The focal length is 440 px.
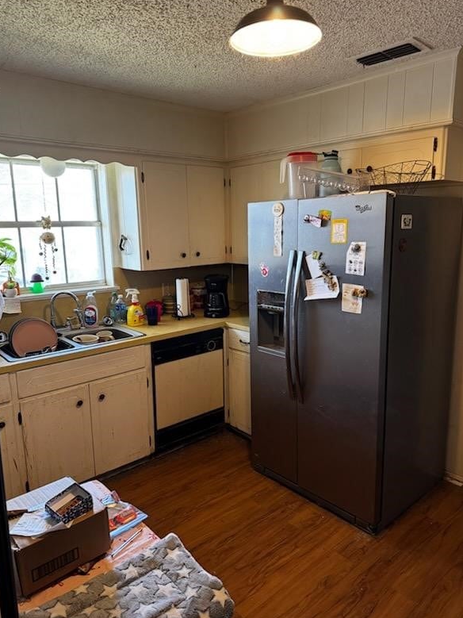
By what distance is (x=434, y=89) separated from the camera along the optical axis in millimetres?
2352

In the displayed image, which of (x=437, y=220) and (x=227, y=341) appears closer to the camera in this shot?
(x=437, y=220)

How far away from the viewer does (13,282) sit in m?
2.86

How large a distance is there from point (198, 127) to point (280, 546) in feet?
9.44

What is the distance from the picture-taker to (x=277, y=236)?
250cm

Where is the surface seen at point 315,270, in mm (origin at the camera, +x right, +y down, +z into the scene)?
(442, -199, 2327)

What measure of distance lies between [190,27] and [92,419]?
217 cm

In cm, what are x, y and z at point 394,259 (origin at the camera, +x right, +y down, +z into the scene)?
(77, -24, 210)

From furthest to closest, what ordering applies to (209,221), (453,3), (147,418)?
(209,221)
(147,418)
(453,3)

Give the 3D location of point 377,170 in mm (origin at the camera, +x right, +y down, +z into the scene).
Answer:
(878, -828, 2667)

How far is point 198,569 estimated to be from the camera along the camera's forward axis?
4.41 feet

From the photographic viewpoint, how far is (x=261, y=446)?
2.86 metres

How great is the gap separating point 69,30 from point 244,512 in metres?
2.59

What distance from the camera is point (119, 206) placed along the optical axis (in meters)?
3.30

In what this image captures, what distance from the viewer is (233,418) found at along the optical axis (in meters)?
3.42

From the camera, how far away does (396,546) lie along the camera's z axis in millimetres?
2257

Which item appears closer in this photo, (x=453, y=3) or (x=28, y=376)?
(x=453, y=3)

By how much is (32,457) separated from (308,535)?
5.16ft

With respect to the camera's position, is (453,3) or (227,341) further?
(227,341)

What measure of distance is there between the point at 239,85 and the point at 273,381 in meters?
1.87

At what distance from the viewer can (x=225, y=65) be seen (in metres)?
2.46

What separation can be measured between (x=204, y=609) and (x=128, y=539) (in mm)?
392

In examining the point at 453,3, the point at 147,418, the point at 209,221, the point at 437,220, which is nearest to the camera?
the point at 453,3
